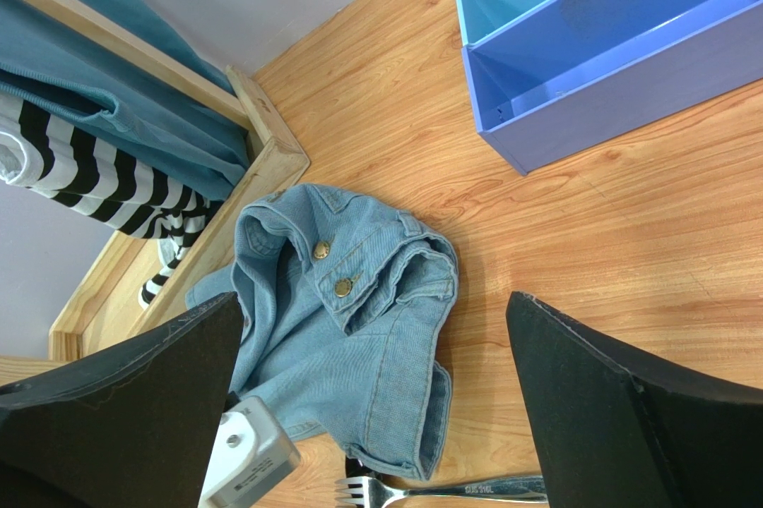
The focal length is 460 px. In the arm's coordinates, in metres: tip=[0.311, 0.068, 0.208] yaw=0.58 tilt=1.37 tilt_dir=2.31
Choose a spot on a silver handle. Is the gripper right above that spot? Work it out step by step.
Silver handle: at (519, 489)
Spot straight below the gripper: (565, 381)
Error right in the image ≈ -0.041 m
Error up in the image ≈ -0.062 m
Image right, in the arm's axes = (cos(yaw), sin(yaw)) = (cos(0.58), sin(0.58)) = (0.836, 0.548)
Image up, in the arm's axes = (-sin(yaw), cos(yaw)) = (-0.548, 0.836)
Move = error right * image right + error up * image up = -0.041 * (0.836, 0.548) + (-0.062) * (-0.548, 0.836) = (0.000, -0.074) m
Goal = tip + move = (0.311, 0.068) + (0.000, -0.074) = (0.311, -0.006) m
Distance to move = sqrt(0.000^2 + (-0.074)^2) = 0.074 m
Lined up (within 0.02 m)? 0.074 >= 0.02, so no
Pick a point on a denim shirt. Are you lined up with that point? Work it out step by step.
Denim shirt: at (340, 274)
Spot straight below the gripper: (565, 381)
Error right in the image ≈ -0.160 m
Error up in the image ≈ 0.102 m
Image right, in the arm's axes = (cos(yaw), sin(yaw)) = (cos(0.58), sin(0.58)) = (0.836, 0.548)
Image up, in the arm's axes = (-sin(yaw), cos(yaw)) = (-0.548, 0.836)
Move = error right * image right + error up * image up = -0.160 * (0.836, 0.548) + 0.102 * (-0.548, 0.836) = (-0.190, -0.002) m
Goal = tip + move = (0.311, 0.068) + (-0.190, -0.002) = (0.121, 0.066) m
Distance to move = sqrt((-0.190)^2 + (-0.002)^2) = 0.190 m
Lined up (within 0.02 m)? 0.190 >= 0.02, so no
